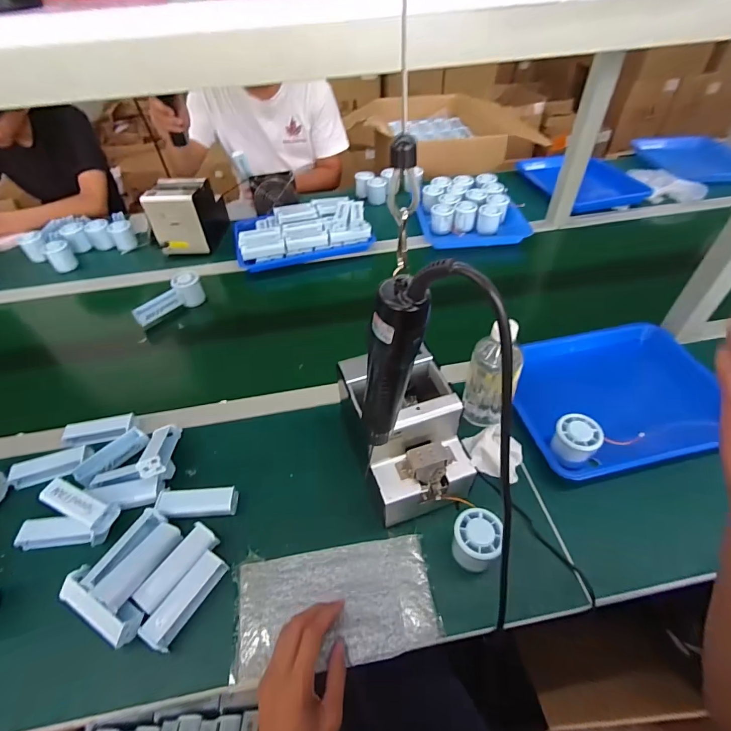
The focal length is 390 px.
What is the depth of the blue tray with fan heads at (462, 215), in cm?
104.5
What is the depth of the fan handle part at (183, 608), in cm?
45.9
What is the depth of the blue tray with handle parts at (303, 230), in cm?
100.6
